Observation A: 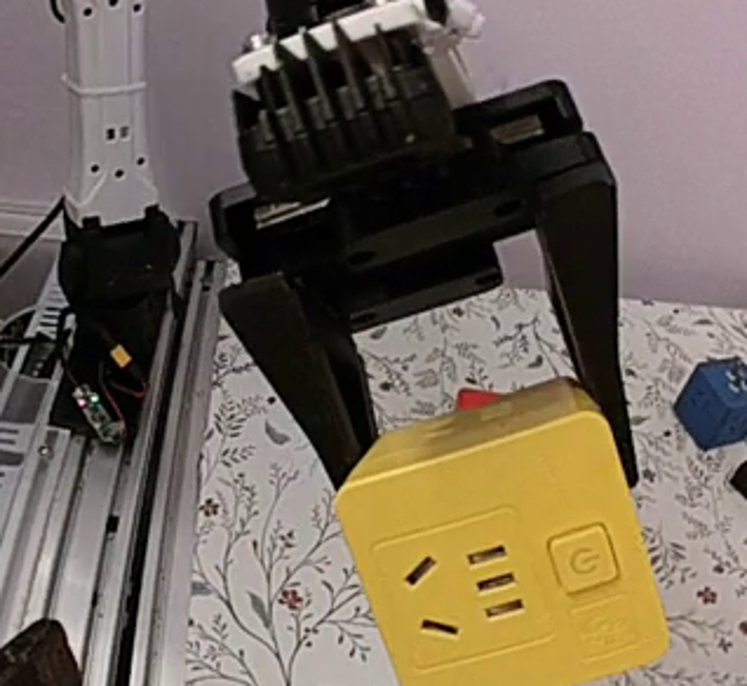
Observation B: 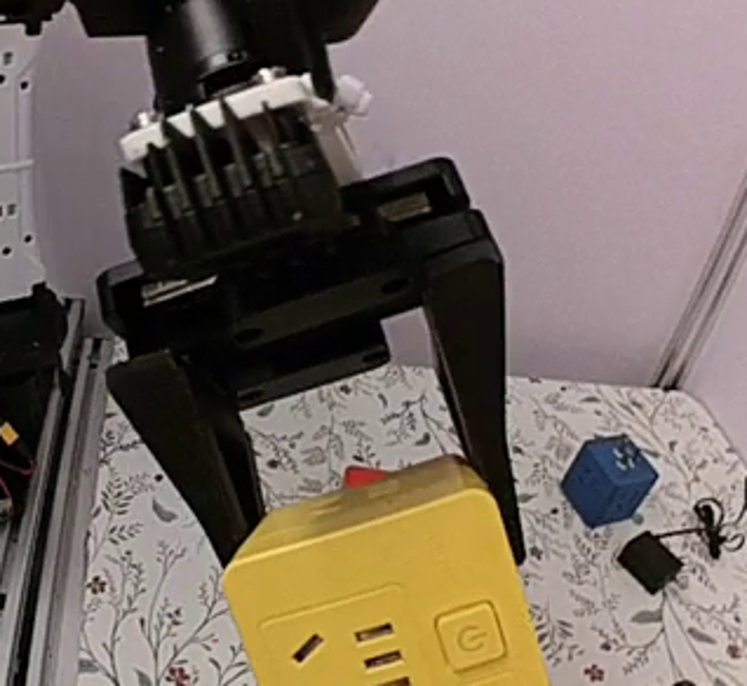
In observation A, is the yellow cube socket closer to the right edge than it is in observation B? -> yes
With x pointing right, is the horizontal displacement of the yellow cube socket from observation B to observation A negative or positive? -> positive
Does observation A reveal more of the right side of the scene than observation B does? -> no
